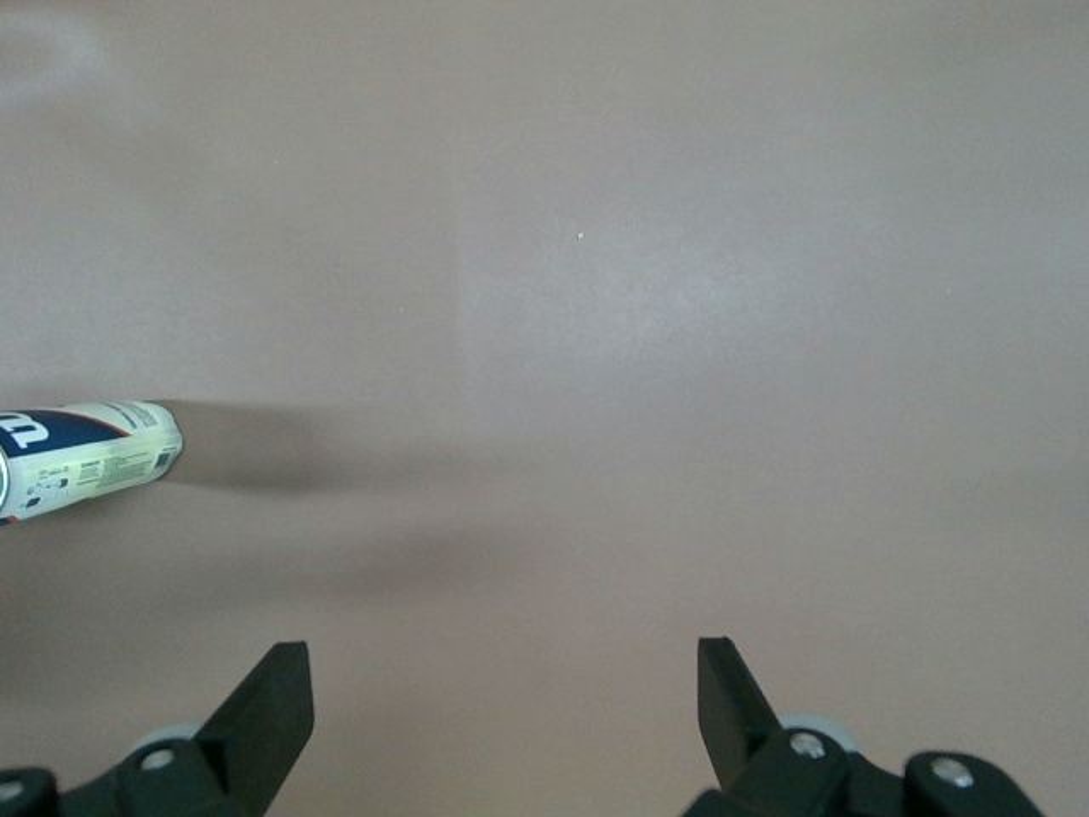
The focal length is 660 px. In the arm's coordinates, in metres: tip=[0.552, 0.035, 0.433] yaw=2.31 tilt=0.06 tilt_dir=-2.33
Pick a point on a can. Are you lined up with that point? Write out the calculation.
Can: pixel (85, 455)
Where the gripper would land: (534, 449)
Gap right in the image: about -0.318 m
Gap up in the image: about 0.014 m
Image right, in the arm's axes = (cos(yaw), sin(yaw)) = (cos(2.31), sin(2.31)) = (-0.674, 0.739)
Image up, in the arm's axes = (-sin(yaw), cos(yaw)) = (-0.739, -0.674)
Move = gap right * image right + gap up * image up = -0.318 * (-0.674, 0.739) + 0.014 * (-0.739, -0.674) = (0.204, -0.244) m
Target = tip + move = (0.552, 0.035) + (0.204, -0.244) = (0.756, -0.209) m
Length of the move = sqrt(0.204^2 + (-0.244)^2) = 0.318 m
Lined up (within 0.02 m)? 0.318 >= 0.02, so no
